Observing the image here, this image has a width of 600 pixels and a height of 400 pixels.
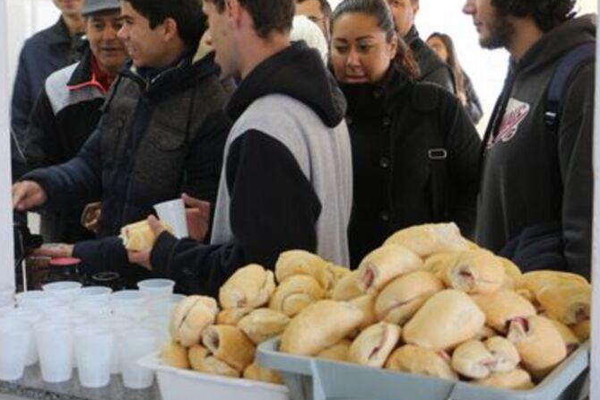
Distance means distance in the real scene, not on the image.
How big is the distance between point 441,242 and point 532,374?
0.21 meters

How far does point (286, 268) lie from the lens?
49.6 inches

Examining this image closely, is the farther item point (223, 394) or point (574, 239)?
point (574, 239)

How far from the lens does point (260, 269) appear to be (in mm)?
1255

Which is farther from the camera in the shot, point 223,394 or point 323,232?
point 323,232

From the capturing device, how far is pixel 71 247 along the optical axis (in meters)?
2.02

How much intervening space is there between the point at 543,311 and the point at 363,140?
1.41m

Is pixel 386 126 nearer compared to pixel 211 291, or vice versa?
pixel 211 291

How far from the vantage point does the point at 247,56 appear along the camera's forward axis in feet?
6.43

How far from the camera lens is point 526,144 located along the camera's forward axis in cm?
179

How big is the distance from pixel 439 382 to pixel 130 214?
1.40 meters

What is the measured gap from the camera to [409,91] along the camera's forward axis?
2.52 meters

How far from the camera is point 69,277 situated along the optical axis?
70.9 inches

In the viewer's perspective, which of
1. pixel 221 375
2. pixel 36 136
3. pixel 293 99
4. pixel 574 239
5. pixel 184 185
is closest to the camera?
pixel 221 375

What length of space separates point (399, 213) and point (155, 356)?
4.37 ft

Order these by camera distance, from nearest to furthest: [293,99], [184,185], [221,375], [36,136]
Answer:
[221,375] < [293,99] < [184,185] < [36,136]

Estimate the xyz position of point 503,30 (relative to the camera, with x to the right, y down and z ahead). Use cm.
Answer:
(41, -34, 200)

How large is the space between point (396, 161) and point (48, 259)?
979mm

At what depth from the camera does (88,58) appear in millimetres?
2882

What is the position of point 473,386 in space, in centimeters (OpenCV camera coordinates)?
(16, 18, 94)

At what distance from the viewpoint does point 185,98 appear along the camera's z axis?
7.31 feet

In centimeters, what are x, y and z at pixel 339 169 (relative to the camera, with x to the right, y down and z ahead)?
(8, -6, 193)

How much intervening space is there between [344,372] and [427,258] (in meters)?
0.20
